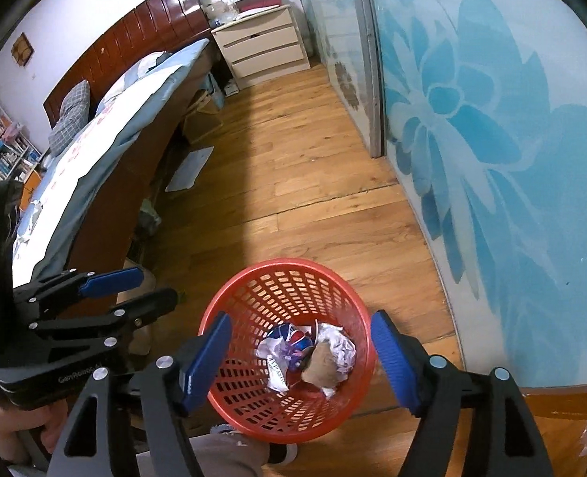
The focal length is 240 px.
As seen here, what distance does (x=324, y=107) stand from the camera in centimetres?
101.4

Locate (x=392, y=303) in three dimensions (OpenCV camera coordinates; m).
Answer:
(0.233, 0.150, 0.524)

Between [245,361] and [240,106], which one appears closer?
[245,361]

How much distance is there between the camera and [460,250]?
386 mm

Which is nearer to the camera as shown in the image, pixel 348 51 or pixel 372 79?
pixel 372 79

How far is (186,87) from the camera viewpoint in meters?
0.785

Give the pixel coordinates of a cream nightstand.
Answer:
(261, 41)

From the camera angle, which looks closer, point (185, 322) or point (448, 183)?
point (448, 183)

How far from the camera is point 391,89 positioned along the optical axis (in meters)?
0.486

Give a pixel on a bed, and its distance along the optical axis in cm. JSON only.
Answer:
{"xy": [116, 139], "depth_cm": 39.9}

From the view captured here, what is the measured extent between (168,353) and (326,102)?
120.8 centimetres

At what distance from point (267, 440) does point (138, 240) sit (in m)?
0.884

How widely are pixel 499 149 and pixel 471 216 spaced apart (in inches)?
5.64

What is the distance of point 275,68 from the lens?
1.319 m

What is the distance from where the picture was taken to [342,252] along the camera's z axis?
627 mm

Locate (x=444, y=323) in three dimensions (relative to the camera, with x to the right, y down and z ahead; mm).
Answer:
(348, 193, 459)

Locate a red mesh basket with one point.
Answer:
[277, 420]

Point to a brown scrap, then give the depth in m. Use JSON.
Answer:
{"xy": [319, 367], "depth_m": 0.419}

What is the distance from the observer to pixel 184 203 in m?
0.918

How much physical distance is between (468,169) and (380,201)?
1.222 feet

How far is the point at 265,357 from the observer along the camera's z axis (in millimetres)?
464
